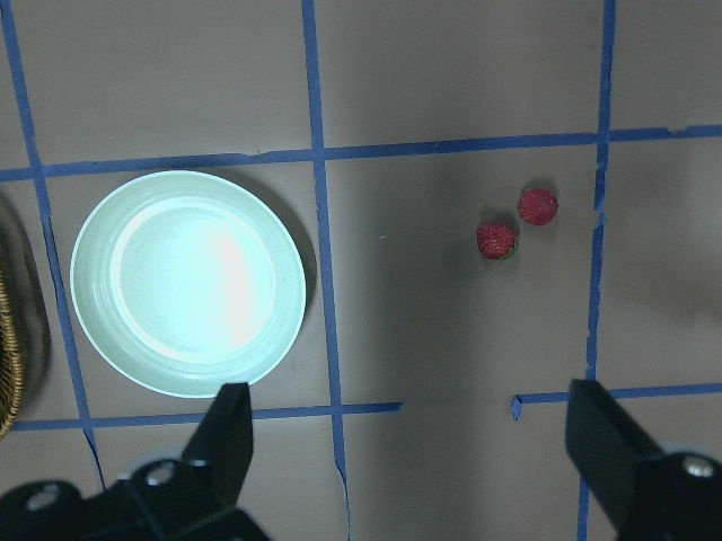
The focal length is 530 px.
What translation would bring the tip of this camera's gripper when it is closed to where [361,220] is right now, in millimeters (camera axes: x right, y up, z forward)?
(-19, 80, 299)

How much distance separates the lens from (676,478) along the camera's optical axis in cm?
9.9

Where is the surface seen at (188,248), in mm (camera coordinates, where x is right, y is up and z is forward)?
(-157, 17, 458)

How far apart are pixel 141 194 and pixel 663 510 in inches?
17.12

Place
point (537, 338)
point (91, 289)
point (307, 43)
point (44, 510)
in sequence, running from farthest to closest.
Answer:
point (537, 338) → point (91, 289) → point (307, 43) → point (44, 510)

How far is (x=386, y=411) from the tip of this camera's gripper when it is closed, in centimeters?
35.8

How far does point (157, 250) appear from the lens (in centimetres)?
45.7

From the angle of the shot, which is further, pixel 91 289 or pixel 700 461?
pixel 91 289

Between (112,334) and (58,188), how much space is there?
0.436 ft

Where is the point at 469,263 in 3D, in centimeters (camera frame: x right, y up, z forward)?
(8.9, 0.4, 46.9)

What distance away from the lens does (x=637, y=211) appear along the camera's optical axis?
459mm

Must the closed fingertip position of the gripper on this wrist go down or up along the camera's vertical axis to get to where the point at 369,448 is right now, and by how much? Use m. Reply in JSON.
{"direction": "down", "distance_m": 0.136}

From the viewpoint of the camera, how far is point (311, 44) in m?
0.42

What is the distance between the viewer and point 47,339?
0.48 m

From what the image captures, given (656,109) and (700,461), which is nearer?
(700,461)

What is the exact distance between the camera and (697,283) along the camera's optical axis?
0.48 meters

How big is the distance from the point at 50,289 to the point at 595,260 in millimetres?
487

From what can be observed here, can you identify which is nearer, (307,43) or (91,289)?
(307,43)

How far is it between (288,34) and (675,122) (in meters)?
0.33

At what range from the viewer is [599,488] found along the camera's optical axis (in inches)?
4.94

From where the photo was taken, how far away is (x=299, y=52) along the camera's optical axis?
1.394 feet

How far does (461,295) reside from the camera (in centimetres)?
47.6

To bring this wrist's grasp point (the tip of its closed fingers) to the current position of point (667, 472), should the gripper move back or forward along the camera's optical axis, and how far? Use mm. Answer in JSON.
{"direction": "back", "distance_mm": 57}

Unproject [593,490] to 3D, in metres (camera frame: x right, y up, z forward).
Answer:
(0.055, -0.055, 0.129)

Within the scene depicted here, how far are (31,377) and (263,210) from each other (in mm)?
278

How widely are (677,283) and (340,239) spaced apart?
12.06 inches

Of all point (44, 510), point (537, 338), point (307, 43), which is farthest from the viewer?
point (537, 338)
